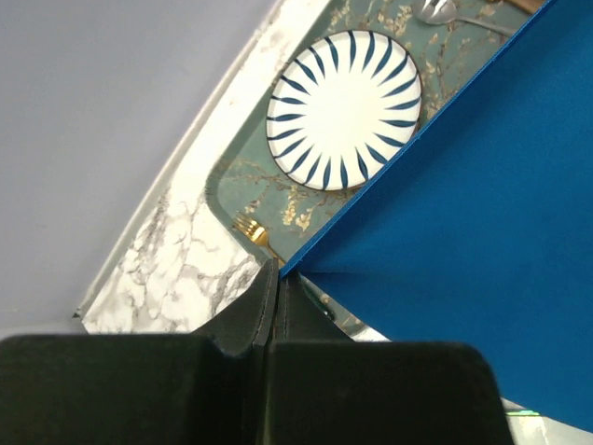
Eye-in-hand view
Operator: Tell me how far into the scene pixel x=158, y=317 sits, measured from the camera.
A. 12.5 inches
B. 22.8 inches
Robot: B.
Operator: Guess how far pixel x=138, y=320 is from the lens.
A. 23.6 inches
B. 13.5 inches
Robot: A.
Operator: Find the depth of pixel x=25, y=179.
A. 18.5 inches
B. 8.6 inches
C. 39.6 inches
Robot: A.
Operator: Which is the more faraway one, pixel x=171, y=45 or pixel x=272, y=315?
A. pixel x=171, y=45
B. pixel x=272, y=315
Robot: A.
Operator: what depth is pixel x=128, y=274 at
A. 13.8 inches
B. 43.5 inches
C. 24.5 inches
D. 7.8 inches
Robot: C.
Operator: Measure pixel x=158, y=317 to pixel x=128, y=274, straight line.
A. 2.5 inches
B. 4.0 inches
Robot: B.
